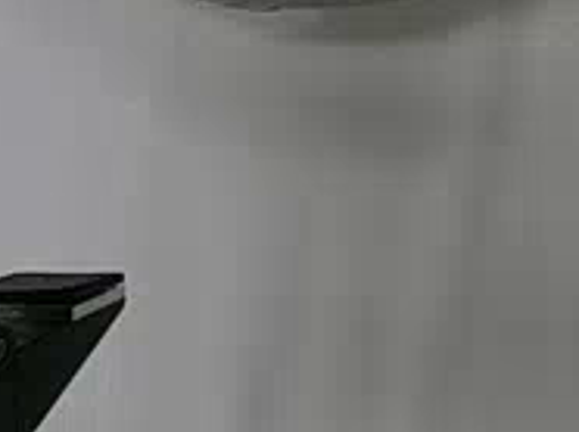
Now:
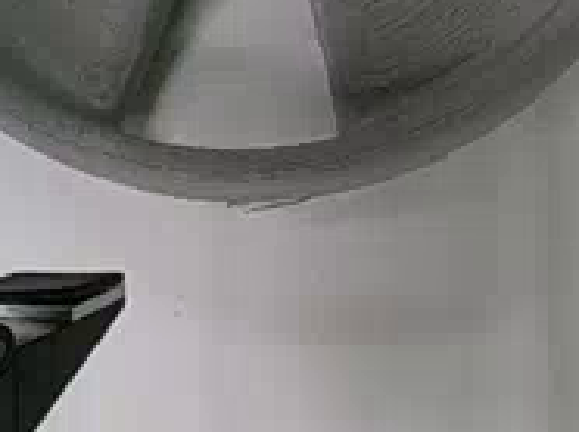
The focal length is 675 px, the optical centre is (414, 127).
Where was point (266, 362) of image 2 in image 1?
[206, 159]
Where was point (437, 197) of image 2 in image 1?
[394, 39]
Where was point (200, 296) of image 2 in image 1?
[154, 88]
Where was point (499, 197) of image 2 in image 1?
[451, 51]
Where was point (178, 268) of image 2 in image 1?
[137, 58]
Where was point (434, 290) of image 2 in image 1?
[374, 123]
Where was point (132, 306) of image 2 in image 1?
[86, 84]
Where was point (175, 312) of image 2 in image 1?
[128, 98]
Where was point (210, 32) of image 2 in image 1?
out of view
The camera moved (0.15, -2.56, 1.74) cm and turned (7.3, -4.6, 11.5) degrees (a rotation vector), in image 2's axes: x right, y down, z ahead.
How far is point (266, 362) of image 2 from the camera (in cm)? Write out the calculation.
Same point in image 1: (206, 159)
Lens distortion: small
With the camera's turn undone = (206, 159) rotated by (-7.3, 4.6, -11.5) degrees = (280, 280)
Shift in y = 280 − 362 = -82 px
Pixels from centre = 280 − 127 = 153 px
Depth = (focal length × move down − pixels from centre × move ahead) ÷ shift = (675 × (-2.56) − 153 × 1.74) ÷ (-82) = (-1728 − 266.22) ÷ (-82) = -1994.22 ÷ (-82) = 24.3 cm
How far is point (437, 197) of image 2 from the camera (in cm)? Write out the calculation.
Same point in image 1: (394, 39)
Lens distortion: small
With the camera's turn undone = (394, 39) rotated by (-7.3, 4.6, -11.5) degrees = (439, 125)
Shift in y = 125 − 197 = -72 px
Pixels from centre = 125 − 127 = -2 px
Depth = (focal length × move down − pixels from centre × move ahead) ÷ shift = (675 × (-2.56) − (-2) × 1.74) ÷ (-72) = (-1728 − (-3.48)) ÷ (-72) = -1724.52 ÷ (-72) = 24.0 cm
